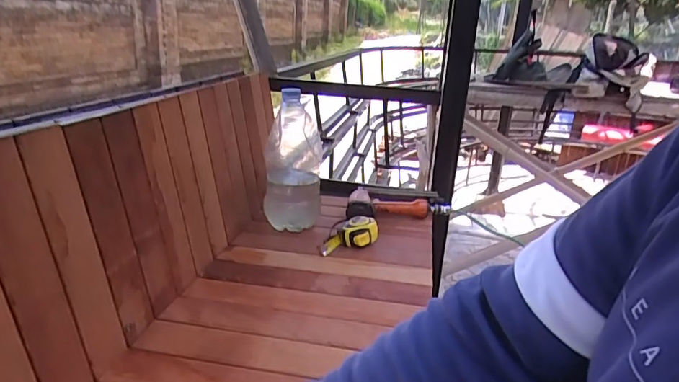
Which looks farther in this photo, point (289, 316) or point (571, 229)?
point (289, 316)

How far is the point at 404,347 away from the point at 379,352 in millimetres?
20

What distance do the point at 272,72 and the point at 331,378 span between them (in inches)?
43.31

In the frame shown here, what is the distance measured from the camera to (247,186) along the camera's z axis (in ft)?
3.504

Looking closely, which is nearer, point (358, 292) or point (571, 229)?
point (571, 229)

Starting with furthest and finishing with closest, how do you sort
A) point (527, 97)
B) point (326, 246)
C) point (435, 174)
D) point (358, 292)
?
point (527, 97), point (435, 174), point (326, 246), point (358, 292)

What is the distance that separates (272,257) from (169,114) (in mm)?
330

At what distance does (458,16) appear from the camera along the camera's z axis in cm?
125.8

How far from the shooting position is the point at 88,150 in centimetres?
58.2

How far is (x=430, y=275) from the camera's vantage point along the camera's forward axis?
0.857 metres

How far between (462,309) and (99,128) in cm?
51.8

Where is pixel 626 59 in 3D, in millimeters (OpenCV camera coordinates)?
(1434, -658, 2266)

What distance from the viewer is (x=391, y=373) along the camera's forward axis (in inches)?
13.09

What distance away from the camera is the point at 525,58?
2.431m

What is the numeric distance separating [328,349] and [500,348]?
36.2 cm

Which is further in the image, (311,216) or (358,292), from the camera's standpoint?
(311,216)

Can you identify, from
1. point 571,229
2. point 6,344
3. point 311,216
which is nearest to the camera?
point 571,229

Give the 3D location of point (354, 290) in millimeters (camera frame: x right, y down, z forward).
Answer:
(26, 172, 786)

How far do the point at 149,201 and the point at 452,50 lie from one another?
0.924m

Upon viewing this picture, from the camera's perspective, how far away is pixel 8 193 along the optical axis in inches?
18.77

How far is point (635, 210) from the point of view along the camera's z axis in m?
0.261

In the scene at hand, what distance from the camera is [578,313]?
0.926ft

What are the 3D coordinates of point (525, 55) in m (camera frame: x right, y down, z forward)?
(1.002, -0.727, 2.435)
